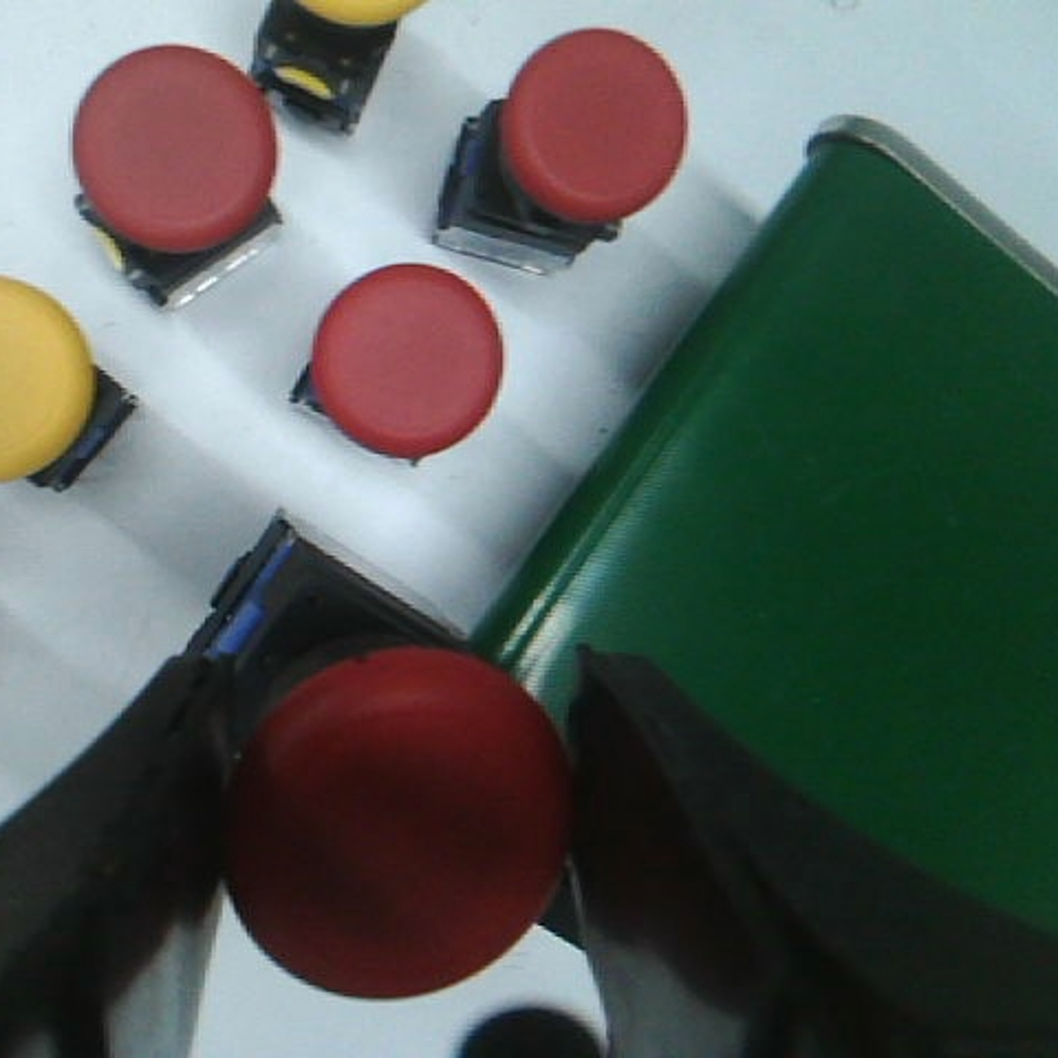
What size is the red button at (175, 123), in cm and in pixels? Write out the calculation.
Real size ~ 3.8 cm
Endpoints: (175, 47), (175, 252)
Apparent size = 252 - 47 = 205 px
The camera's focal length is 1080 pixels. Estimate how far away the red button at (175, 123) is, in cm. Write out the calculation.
Distance from the camera = focal length * real size / apparent size = 1080 * 3.8 / 205 = 20.0 cm
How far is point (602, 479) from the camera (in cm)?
22.9
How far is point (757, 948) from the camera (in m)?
0.073
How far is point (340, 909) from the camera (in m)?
0.111
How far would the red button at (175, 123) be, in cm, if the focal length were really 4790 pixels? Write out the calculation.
Distance from the camera = focal length * real size / apparent size = 4790 * 3.8 / 205 = 88.8 cm
